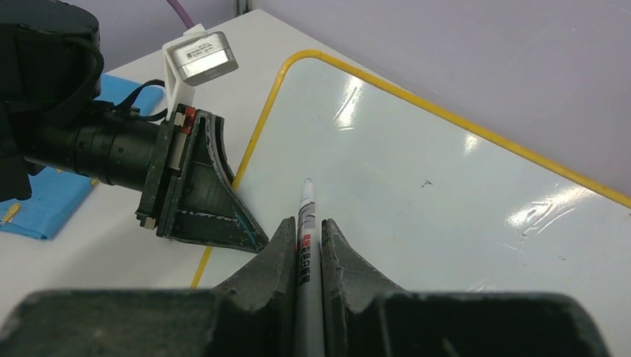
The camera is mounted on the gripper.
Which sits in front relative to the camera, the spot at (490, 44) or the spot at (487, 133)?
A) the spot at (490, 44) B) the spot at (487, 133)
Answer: B) the spot at (487, 133)
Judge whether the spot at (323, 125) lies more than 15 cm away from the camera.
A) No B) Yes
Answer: B) Yes
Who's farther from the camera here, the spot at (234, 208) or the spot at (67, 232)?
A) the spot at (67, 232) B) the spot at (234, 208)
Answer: A) the spot at (67, 232)
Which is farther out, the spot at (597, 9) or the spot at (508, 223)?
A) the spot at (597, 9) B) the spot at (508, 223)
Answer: A) the spot at (597, 9)
